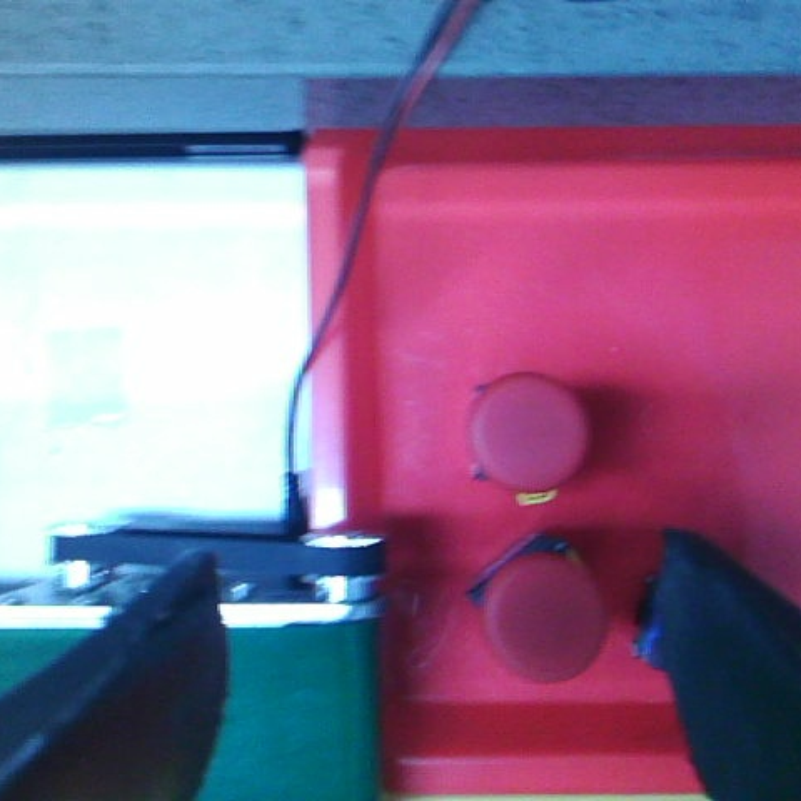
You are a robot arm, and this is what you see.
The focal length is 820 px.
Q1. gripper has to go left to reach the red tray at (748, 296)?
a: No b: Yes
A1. a

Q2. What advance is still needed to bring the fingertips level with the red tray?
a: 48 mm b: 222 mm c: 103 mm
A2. b

